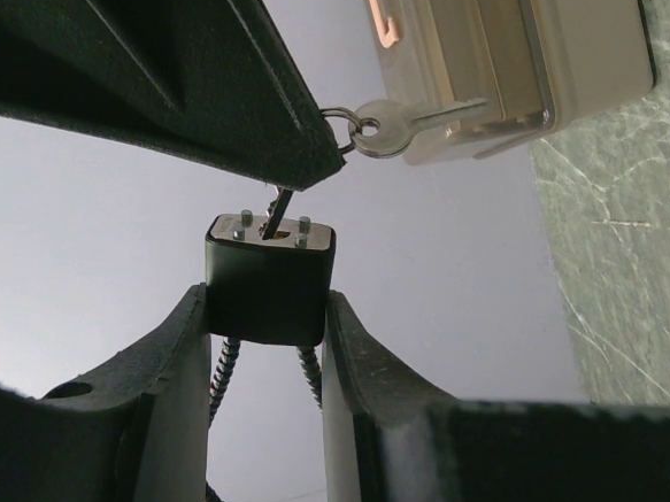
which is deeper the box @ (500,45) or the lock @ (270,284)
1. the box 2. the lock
1
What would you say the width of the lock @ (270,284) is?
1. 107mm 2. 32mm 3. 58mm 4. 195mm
2
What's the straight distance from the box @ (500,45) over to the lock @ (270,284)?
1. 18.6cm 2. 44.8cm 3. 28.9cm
2
